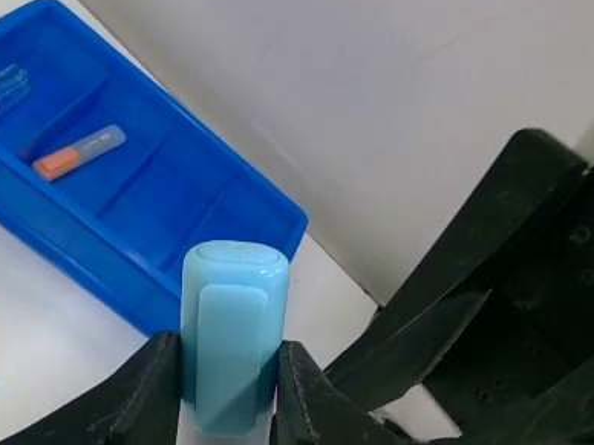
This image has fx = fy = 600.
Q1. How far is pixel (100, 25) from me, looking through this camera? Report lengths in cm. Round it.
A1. 75 cm

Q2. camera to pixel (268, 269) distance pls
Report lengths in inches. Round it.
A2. 5 in

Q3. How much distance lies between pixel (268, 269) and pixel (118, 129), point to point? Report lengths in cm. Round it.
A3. 55 cm

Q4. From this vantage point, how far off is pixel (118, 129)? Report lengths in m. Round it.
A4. 0.64 m

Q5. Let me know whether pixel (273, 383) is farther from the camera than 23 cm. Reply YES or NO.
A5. NO

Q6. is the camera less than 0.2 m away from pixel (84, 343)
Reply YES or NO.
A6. NO

